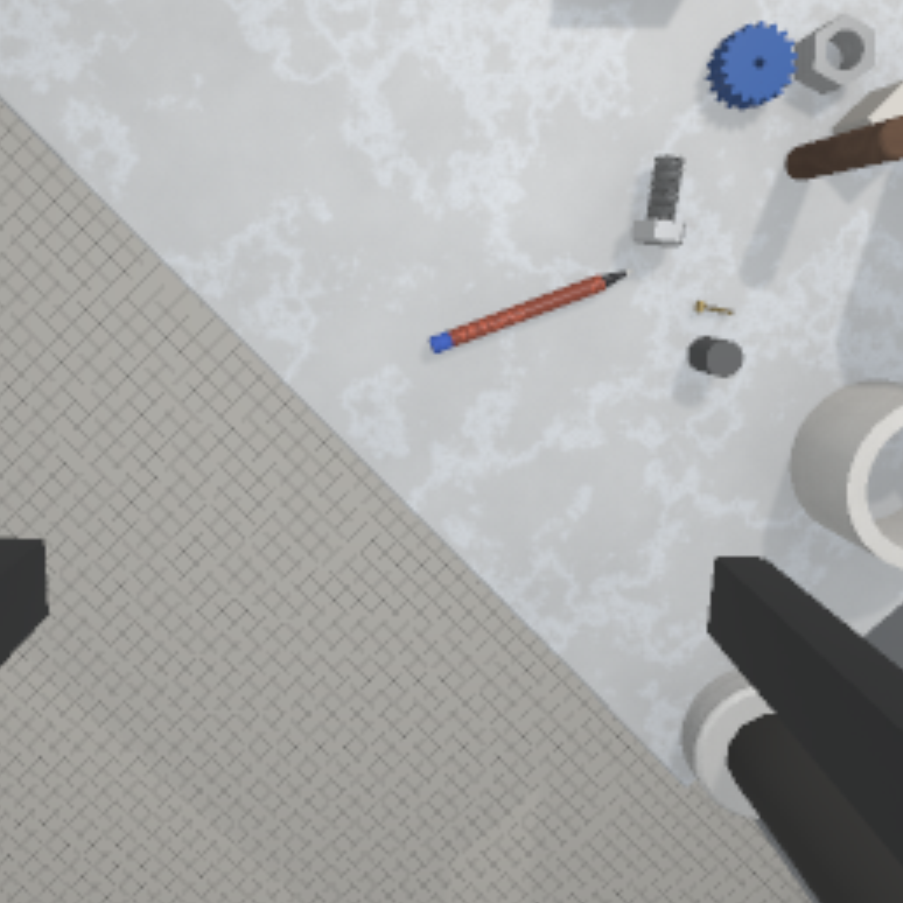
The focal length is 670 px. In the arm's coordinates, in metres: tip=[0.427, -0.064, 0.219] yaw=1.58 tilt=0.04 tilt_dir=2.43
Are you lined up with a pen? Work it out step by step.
Pen: pixel (526, 309)
Where the gripper would land: (371, 358)
Error right in the picture ≈ 0.085 m
Error up in the picture ≈ 0.030 m
Picture right, in the arm's axes = (cos(yaw), sin(yaw)) = (cos(1.58), sin(1.58)) = (-0.009, 1.000)
Picture up, in the arm's axes = (-sin(yaw), cos(yaw)) = (-1.000, -0.009)
Move = error right × picture right + error up × picture up = 0.085 × (-0.009, 1.000) + 0.030 × (-1.000, -0.009) = (-0.031, 0.085) m
Goal = tip + move = (0.427, -0.064) + (-0.031, 0.085) = (0.396, 0.021) m
Length of the move = √((-0.031)² + 0.085²) = 0.090 m
Lined up (within 0.02 m)? 0.090 ≥ 0.02, so no
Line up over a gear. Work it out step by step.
Gear: pixel (750, 68)
Where the gripper would land: (371, 358)
Error right in the picture ≈ 0.196 m
Error up in the picture ≈ 0.160 m
Picture right, in the arm's axes = (cos(yaw), sin(yaw)) = (cos(1.58), sin(1.58)) = (-0.009, 1.000)
Picture up, in the arm's axes = (-sin(yaw), cos(yaw)) = (-1.000, -0.009)
Move = error right × picture right + error up × picture up = 0.196 × (-0.009, 1.000) + 0.160 × (-1.000, -0.009) = (-0.162, 0.195) m
Goal = tip + move = (0.427, -0.064) + (-0.162, 0.195) = (0.265, 0.131) m
Length of the move = √((-0.162)² + 0.195²) = 0.254 m
Lined up before the move (within 0.02 m)? 0.254 ≥ 0.02, so no
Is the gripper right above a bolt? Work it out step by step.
Bolt: pixel (663, 204)
Where the gripper would land: (371, 358)
Error right in the picture ≈ 0.155 m
Error up in the picture ≈ 0.089 m
Picture right, in the arm's axes = (cos(yaw), sin(yaw)) = (cos(1.58), sin(1.58)) = (-0.009, 1.000)
Picture up, in the arm's axes = (-sin(yaw), cos(yaw)) = (-1.000, -0.009)
Move = error right × picture right + error up × picture up = 0.155 × (-0.009, 1.000) + 0.089 × (-1.000, -0.009) = (-0.090, 0.154) m
Goal = tip + move = (0.427, -0.064) + (-0.090, 0.154) = (0.337, 0.090) m
Length of the move = √((-0.090)² + 0.154²) = 0.178 m
Lined up (within 0.02 m)? 0.178 ≥ 0.02, so no
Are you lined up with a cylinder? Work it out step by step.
Cylinder: pixel (715, 355)
Where the gripper would land: (371, 358)
Error right in the picture ≈ 0.188 m
Error up in the picture ≈ 0.009 m
Picture right, in the arm's axes = (cos(yaw), sin(yaw)) = (cos(1.58), sin(1.58)) = (-0.009, 1.000)
Picture up, in the arm's axes = (-sin(yaw), cos(yaw)) = (-1.000, -0.009)
Move = error right × picture right + error up × picture up = 0.188 × (-0.009, 1.000) + 0.009 × (-1.000, -0.009) = (-0.011, 0.188) m
Goal = tip + move = (0.427, -0.064) + (-0.011, 0.188) = (0.416, 0.124) m
Length of the move = √((-0.011)² + 0.188²) = 0.188 m
Lined up (within 0.02 m)? 0.188 ≥ 0.02, so no
